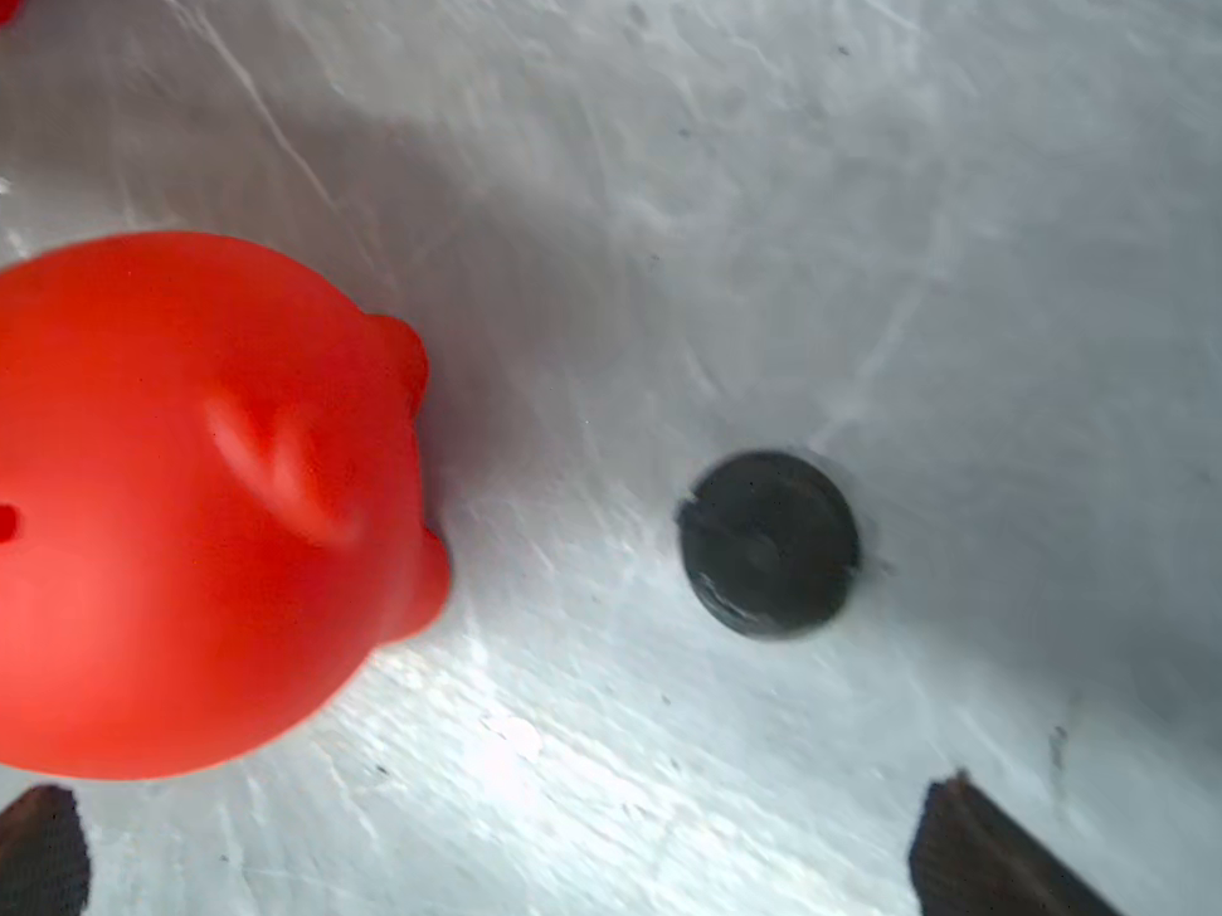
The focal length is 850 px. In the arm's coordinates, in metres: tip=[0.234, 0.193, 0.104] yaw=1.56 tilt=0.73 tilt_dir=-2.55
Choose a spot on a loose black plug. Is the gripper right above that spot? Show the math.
Loose black plug: pixel (768, 542)
Spot straight below the gripper: (708, 662)
Offset right in the picture ≈ 0.015 m
Offset up in the picture ≈ 0.024 m
Picture right, in the arm's axes = (cos(yaw), sin(yaw)) = (cos(1.56), sin(1.56)) = (0.011, 1.000)
Picture up, in the arm's axes = (-sin(yaw), cos(yaw)) = (-1.000, 0.011)
Move = offset right * picture right + offset up * picture up = 0.015 * (0.011, 1.000) + 0.024 * (-1.000, 0.011) = (-0.024, 0.015) m
Target = tip + move = (0.234, 0.193) + (-0.024, 0.015) = (0.210, 0.208) m
Length of the move = sqrt((-0.024)^2 + 0.015^2) = 0.028 m
Lined up (within 0.02 m)? 0.028 >= 0.02, so no
